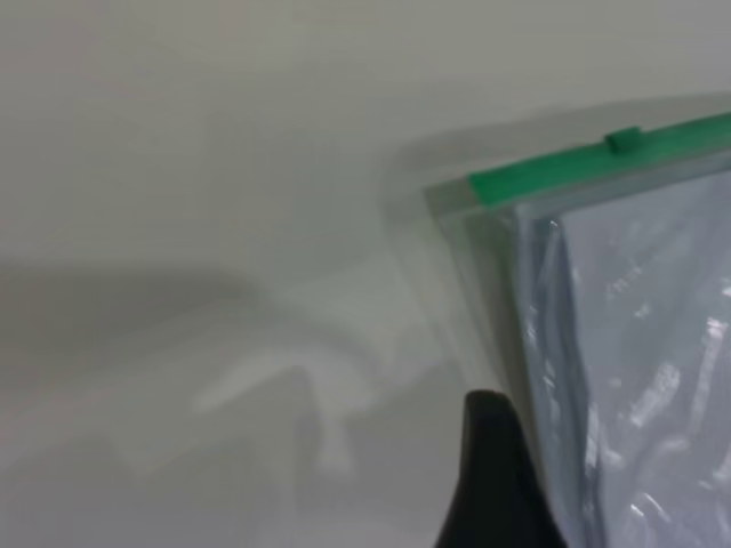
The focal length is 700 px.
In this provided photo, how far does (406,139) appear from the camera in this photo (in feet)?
0.703

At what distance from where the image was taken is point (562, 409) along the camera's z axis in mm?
219

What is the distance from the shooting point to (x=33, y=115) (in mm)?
174

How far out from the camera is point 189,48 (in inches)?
7.54

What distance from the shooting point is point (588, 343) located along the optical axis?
0.223 meters

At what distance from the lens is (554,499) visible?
8.47 inches

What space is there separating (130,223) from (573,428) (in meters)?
0.144

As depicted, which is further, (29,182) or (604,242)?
(604,242)

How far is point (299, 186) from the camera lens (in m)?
0.199

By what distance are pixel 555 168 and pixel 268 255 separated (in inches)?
3.71

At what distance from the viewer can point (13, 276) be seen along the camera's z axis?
16.9cm

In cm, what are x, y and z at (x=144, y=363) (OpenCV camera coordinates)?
(-5.8, 2.1, 17.7)

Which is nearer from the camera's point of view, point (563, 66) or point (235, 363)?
point (235, 363)

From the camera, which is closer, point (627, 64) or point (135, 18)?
point (135, 18)

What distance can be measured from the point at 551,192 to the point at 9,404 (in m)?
0.162

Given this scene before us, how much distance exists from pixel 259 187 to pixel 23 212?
0.193 feet

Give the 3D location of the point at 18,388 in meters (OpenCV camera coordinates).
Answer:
(-0.083, 0.025, 0.166)

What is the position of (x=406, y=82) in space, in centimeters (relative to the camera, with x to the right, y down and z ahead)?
(1.0, -6.2, 21.7)

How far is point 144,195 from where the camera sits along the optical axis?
0.599 feet

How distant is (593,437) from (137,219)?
15.0 centimetres

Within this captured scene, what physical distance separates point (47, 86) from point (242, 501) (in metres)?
0.116
